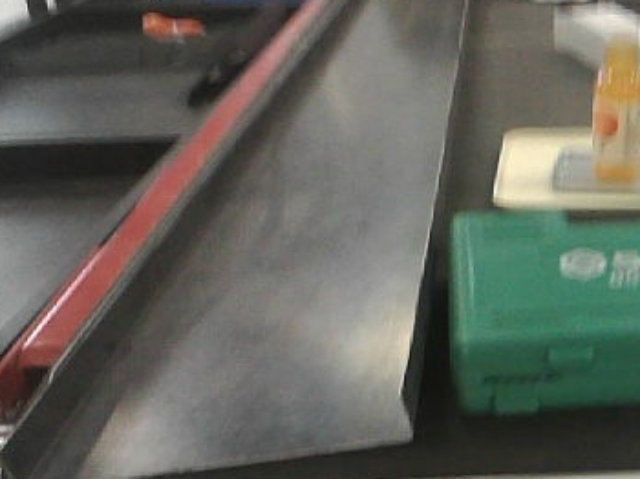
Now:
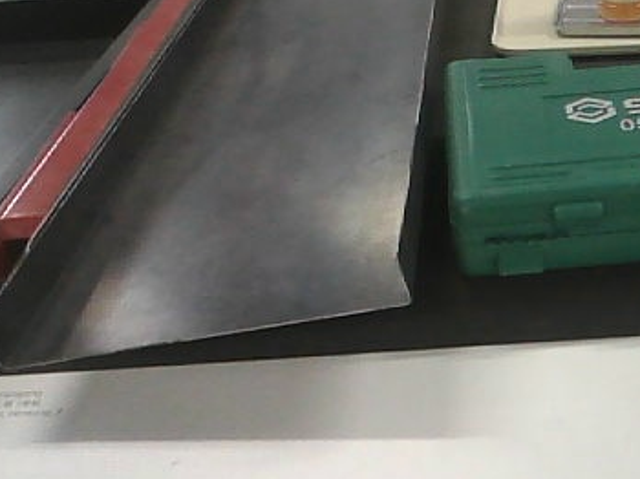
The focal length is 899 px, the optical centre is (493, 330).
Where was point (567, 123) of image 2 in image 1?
[562, 273]
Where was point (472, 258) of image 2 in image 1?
[471, 397]
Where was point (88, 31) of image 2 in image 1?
[114, 171]
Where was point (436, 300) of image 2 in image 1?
[436, 435]
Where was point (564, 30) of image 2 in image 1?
[560, 187]
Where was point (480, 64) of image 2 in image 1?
[482, 218]
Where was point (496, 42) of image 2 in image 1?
[497, 197]
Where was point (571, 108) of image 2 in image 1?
[565, 260]
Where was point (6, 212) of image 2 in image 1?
[29, 340]
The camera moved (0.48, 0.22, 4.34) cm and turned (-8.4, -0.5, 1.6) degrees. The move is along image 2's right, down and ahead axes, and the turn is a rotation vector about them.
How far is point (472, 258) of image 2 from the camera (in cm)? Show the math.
Same point in image 1: (471, 397)
Lens distortion: small
Without the rotation = (471, 397) rotated by (8.4, 0.5, -1.6) degrees = (479, 265)
Disparity in x = 479 - 472 = 7 px, too small to triangulate
Depth ≈ 70.0 cm
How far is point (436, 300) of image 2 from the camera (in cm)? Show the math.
Same point in image 1: (436, 435)
Lens distortion: small
Without the rotation = (436, 435) rotated by (8.4, 0.5, -1.6) degrees = (445, 304)
Disparity in x = 445 - 436 = 9 px, too small to triangulate
Depth ≈ 71.5 cm
